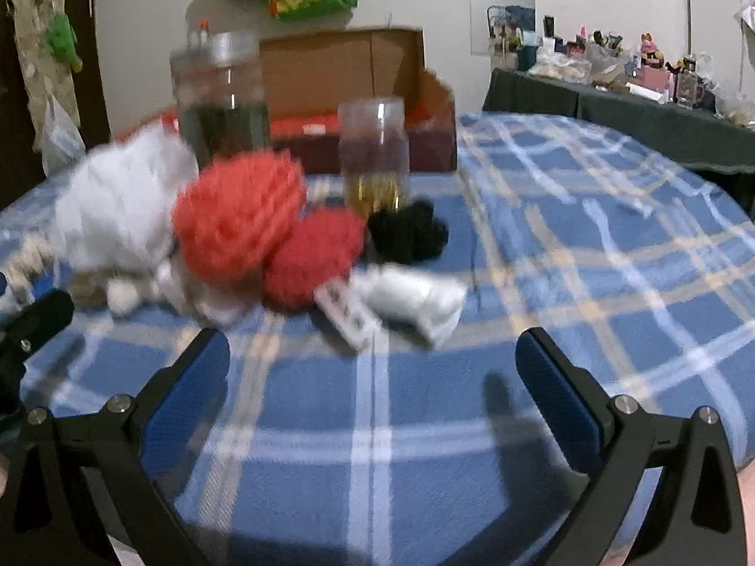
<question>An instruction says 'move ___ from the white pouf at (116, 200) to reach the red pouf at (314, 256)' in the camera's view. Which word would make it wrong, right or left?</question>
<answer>Left</answer>
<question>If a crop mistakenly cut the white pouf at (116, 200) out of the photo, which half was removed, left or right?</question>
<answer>Left</answer>
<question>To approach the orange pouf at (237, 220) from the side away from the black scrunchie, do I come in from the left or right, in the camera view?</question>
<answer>Left</answer>
